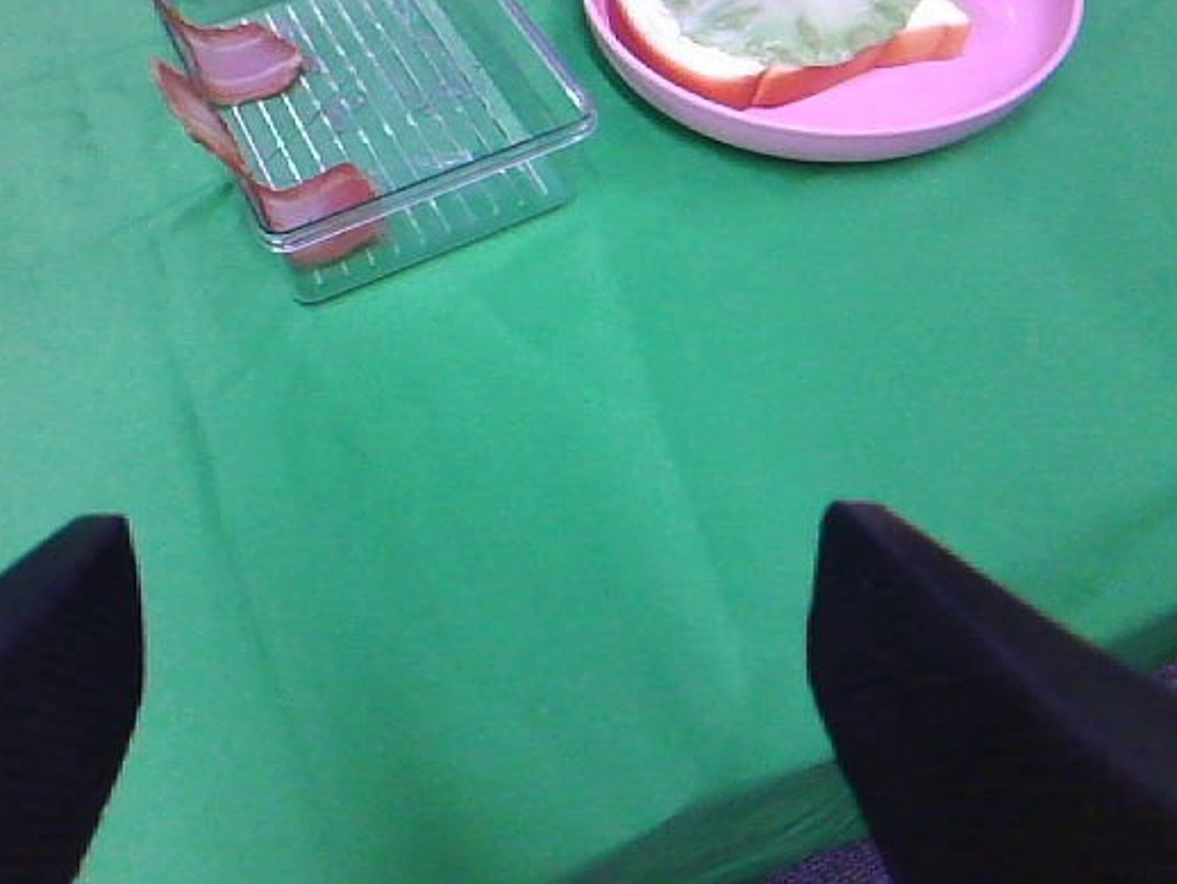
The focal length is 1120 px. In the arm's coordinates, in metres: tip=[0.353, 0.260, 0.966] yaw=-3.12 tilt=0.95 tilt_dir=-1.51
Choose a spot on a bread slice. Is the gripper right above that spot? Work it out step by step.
Bread slice: pixel (730, 80)
Spot straight below the gripper: (492, 870)
Gap right in the image ~ 0.099 m
Gap up in the image ~ 0.288 m
Image right, in the arm's axes = (cos(yaw), sin(yaw)) = (cos(-3.12), sin(-3.12)) = (-1.000, -0.022)
Image up, in the arm's axes = (-sin(yaw), cos(yaw)) = (0.022, -1.000)
Move = gap right * image right + gap up * image up = 0.099 * (-1.000, -0.022) + 0.288 * (0.022, -1.000) = (-0.093, -0.290) m
Goal = tip + move = (0.353, 0.260) + (-0.093, -0.290) = (0.260, -0.030) m
Length of the move = sqrt((-0.093)**2 + (-0.290)**2) = 0.305 m
Lined up (within 0.02 m)? 0.305 >= 0.02, so no
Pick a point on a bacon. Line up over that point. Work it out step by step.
Bacon: pixel (244, 60)
Spot straight below the gripper: (492, 870)
Gap right in the image ~ -0.109 m
Gap up in the image ~ 0.322 m
Image right, in the arm's axes = (cos(yaw), sin(yaw)) = (cos(-3.12), sin(-3.12)) = (-1.000, -0.022)
Image up, in the arm's axes = (-sin(yaw), cos(yaw)) = (0.022, -1.000)
Move = gap right * image right + gap up * image up = -0.109 * (-1.000, -0.022) + 0.322 * (0.022, -1.000) = (0.116, -0.320) m
Goal = tip + move = (0.353, 0.260) + (0.116, -0.320) = (0.469, -0.060) m
Length of the move = sqrt(0.116**2 + (-0.320)**2) = 0.340 m
Lined up before the move (within 0.02 m)? 0.340 >= 0.02, so no
